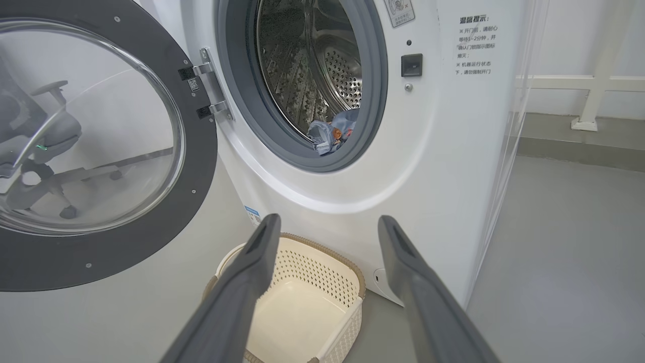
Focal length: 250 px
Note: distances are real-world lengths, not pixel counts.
| direct distance the spot at pixel (500, 329)–the spot at pixel (567, 345) | 9.1 cm |
| measured depth of the drum | 61.6 cm |
| the spot at pixel (438, 165) to the spot at pixel (260, 133) dist | 33.4 cm |
